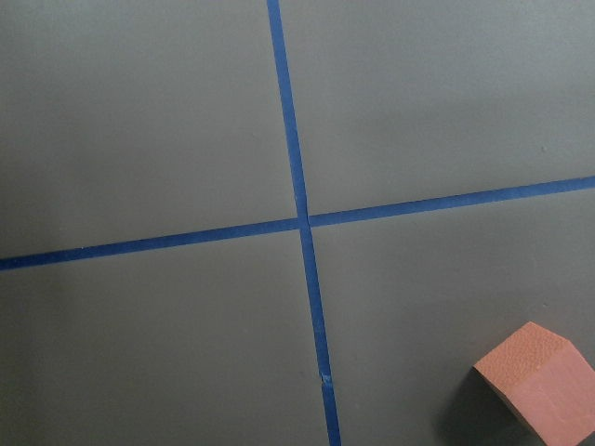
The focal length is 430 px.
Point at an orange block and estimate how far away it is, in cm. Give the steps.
Location: (537, 372)
Endpoints: (516, 413), (582, 356)
Size in pixels = sqrt((582 - 516)**2 + (413 - 356)**2) = 87 px
True size ~ 6.1 cm
Depth = focal length * true size / size in pixels = 430 * 6.1 / 87 = 30.1 cm
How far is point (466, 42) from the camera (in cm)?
35.5
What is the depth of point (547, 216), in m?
0.358
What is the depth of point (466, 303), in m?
0.360
